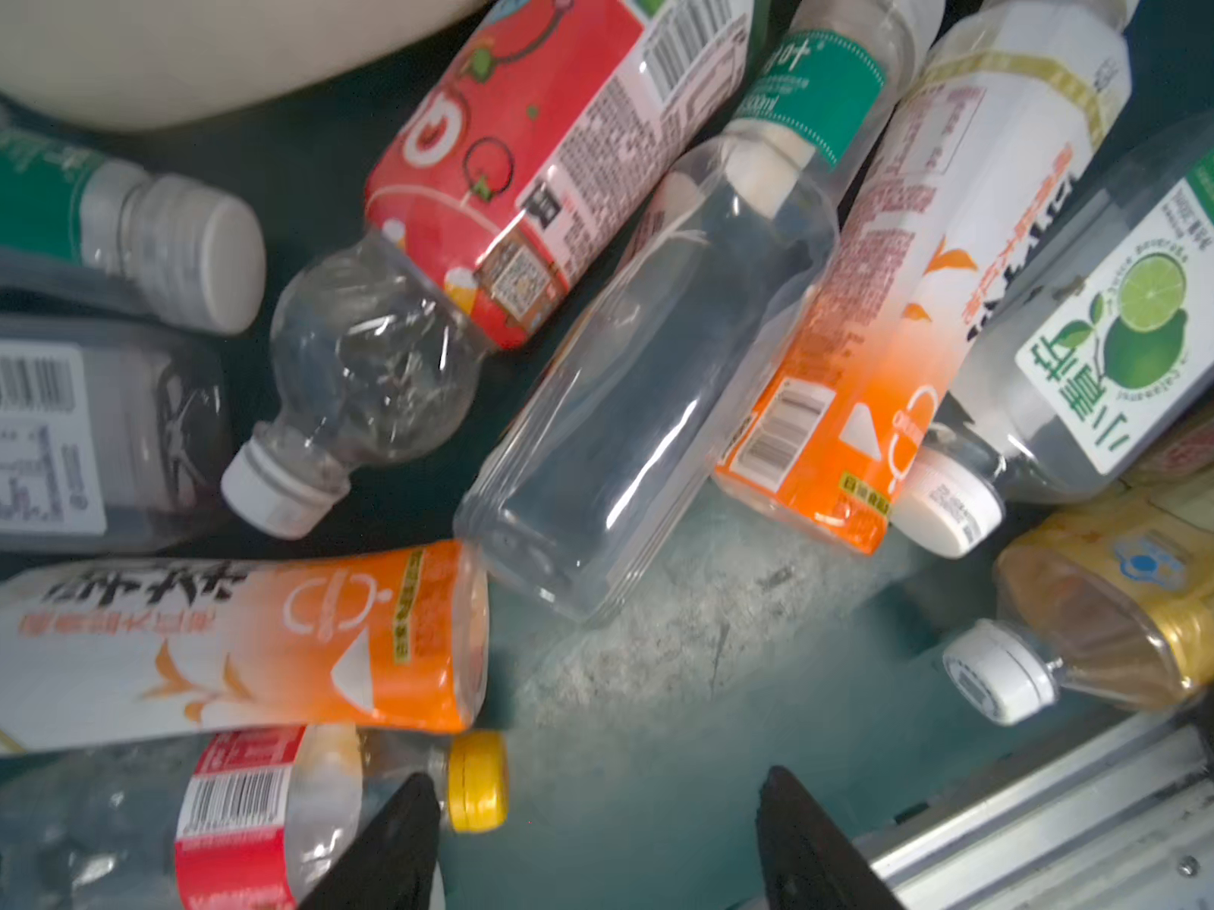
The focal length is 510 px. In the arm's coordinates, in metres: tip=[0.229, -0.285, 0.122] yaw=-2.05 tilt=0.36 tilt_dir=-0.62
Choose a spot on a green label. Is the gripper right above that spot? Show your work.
Green label: pixel (814, 89)
Spot straight below the gripper: (572, 601)
Offset right in the picture: about 0.066 m
Offset up in the picture: about 0.151 m
Picture right, in the arm's axes = (cos(yaw), sin(yaw)) = (cos(-2.05), sin(-2.05)) = (-0.461, -0.887)
Picture up, in the arm's axes = (-sin(yaw), cos(yaw)) = (0.887, -0.461)
Move = offset right * picture right + offset up * picture up = 0.066 * (-0.461, -0.887) + 0.151 * (0.887, -0.461) = (0.104, -0.128) m
Target = tip + move = (0.229, -0.285) + (0.104, -0.128) = (0.333, -0.413) m
Distance to move = sqrt(0.104^2 + (-0.128)^2) = 0.165 m
Lined up (within 0.02 m)? 0.165 >= 0.02, so no
